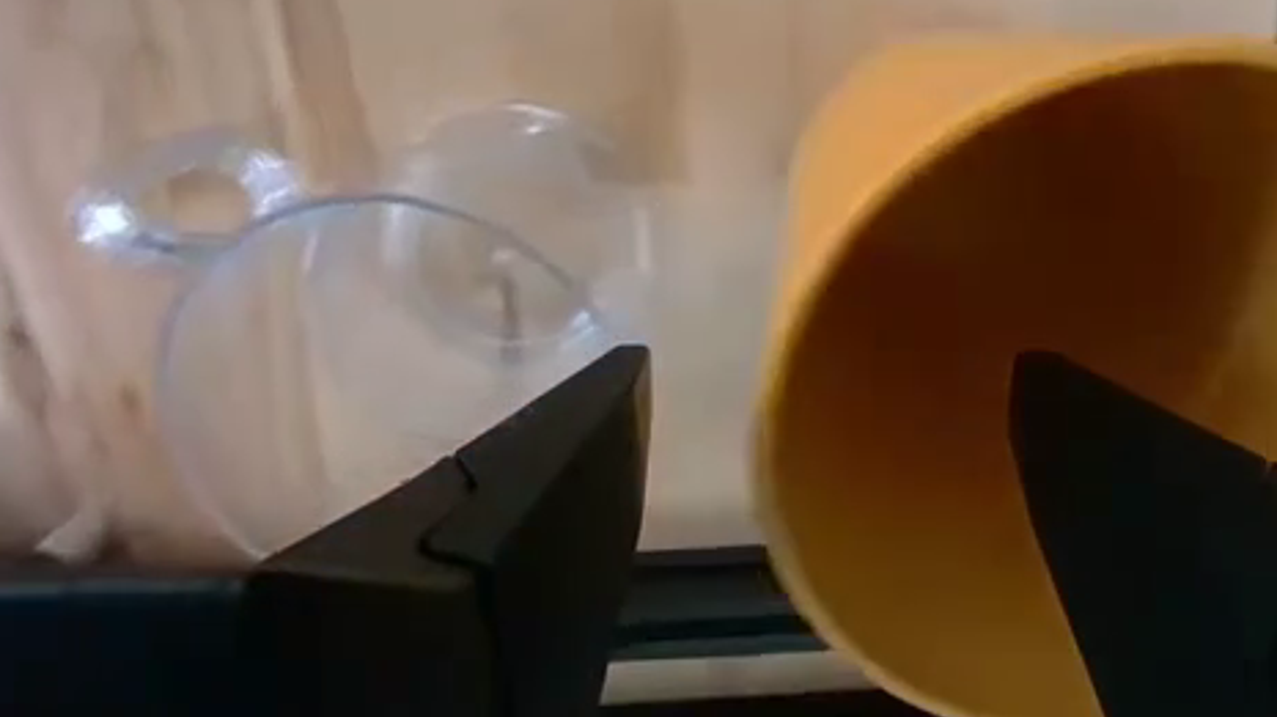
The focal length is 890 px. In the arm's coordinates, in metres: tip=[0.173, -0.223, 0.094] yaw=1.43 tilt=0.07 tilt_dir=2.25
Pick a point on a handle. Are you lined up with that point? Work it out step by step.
Handle: at (141, 240)
Spot straight below the gripper: (789, 183)
Gap right in the image: about -0.154 m
Gap up in the image: about -0.010 m
Image right, in the arm's axes = (cos(yaw), sin(yaw)) = (cos(1.43), sin(1.43)) = (0.140, 0.990)
Image up, in the arm's axes = (-sin(yaw), cos(yaw)) = (-0.990, 0.140)
Move = gap right * image right + gap up * image up = -0.154 * (0.140, 0.990) + (-0.010) * (-0.990, 0.140) = (-0.012, -0.154) m
Target = tip + move = (0.173, -0.223) + (-0.012, -0.154) = (0.161, -0.377) m
Length of the move = sqrt((-0.012)^2 + (-0.154)^2) = 0.154 m
Lined up (within 0.02 m)? 0.154 >= 0.02, so no
